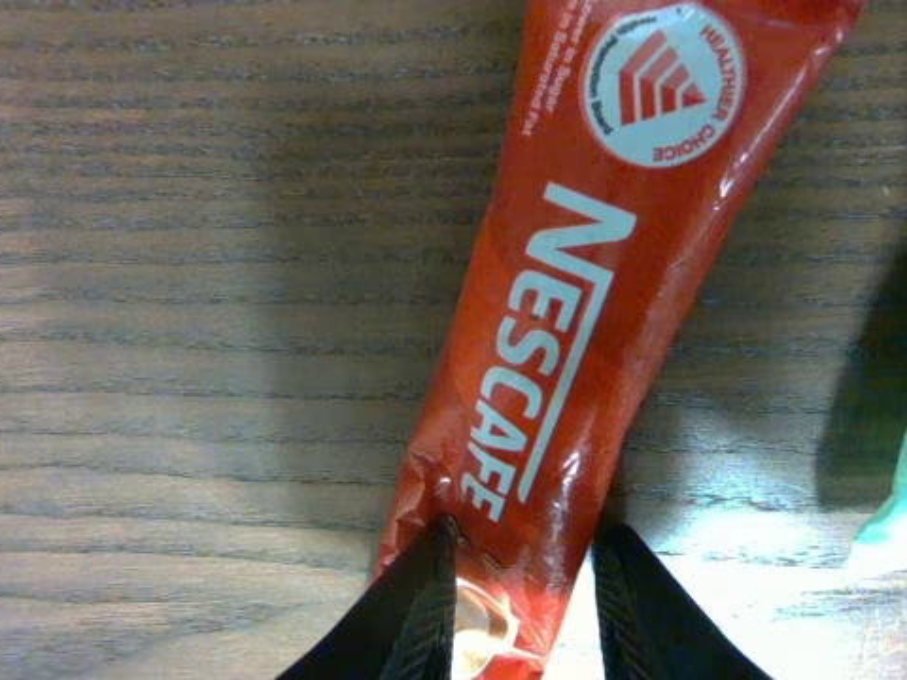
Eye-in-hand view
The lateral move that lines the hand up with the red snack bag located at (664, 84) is 1.6 cm to the right.
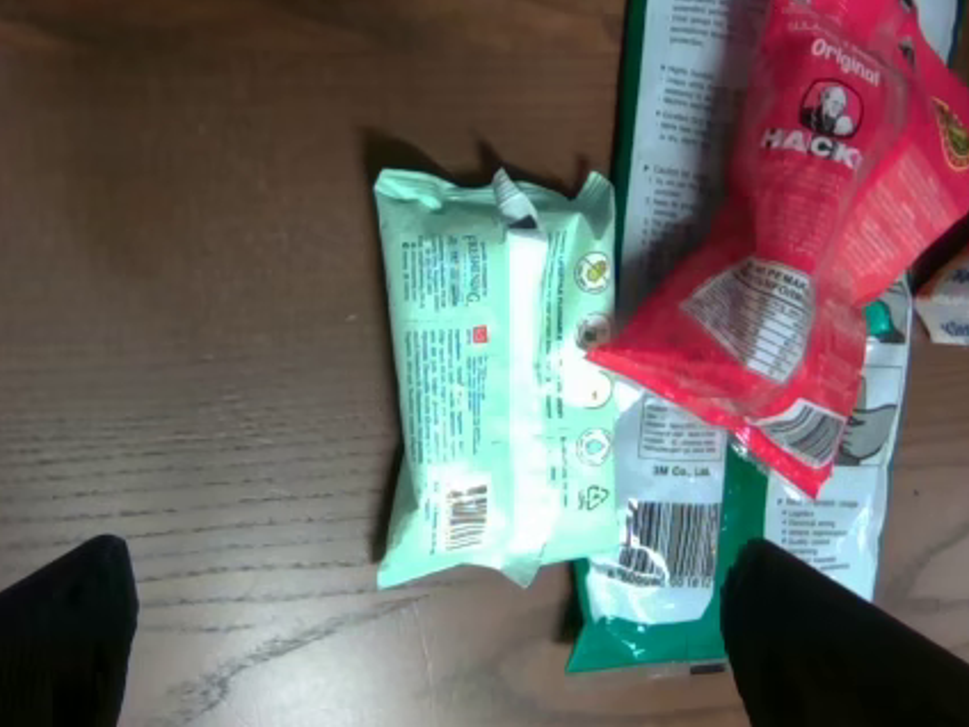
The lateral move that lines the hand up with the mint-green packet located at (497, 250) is 2.2 cm to the right.
